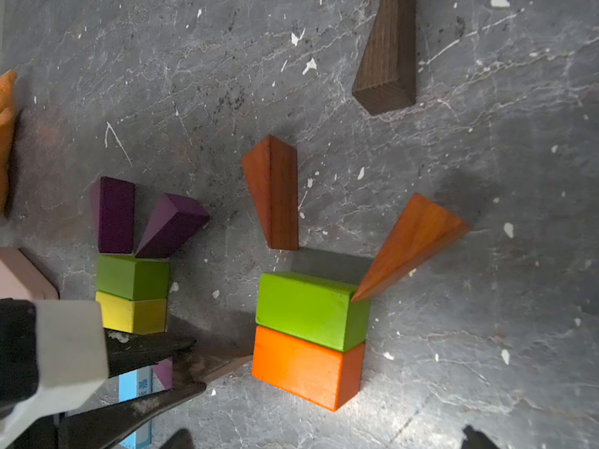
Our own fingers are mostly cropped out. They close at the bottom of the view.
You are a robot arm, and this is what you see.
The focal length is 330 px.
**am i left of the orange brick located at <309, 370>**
no

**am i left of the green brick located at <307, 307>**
no

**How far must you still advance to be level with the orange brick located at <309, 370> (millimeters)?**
72

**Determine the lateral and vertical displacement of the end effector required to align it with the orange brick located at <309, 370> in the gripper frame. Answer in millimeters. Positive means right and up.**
(-14, -43)

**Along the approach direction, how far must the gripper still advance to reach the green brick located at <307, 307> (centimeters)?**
8.8

